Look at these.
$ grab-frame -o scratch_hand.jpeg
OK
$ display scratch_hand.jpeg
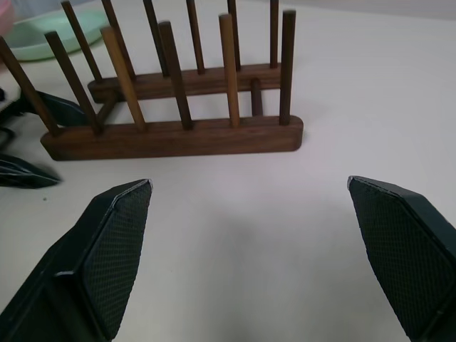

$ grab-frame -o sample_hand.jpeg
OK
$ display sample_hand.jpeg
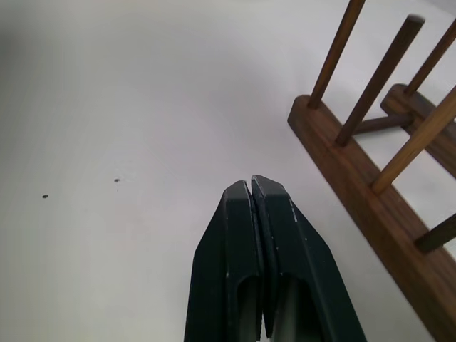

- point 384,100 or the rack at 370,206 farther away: Point 384,100.
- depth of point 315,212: 16.7cm.
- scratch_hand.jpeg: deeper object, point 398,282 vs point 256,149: Point 256,149.
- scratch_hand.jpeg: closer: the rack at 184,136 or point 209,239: Point 209,239.
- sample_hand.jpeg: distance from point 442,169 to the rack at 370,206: 9.4cm.
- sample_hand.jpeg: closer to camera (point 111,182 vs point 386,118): Point 111,182.
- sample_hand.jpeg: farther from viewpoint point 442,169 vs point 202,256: Point 442,169.
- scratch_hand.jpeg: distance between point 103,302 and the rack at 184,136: 16.2cm.
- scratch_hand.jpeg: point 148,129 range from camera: 22.4cm.
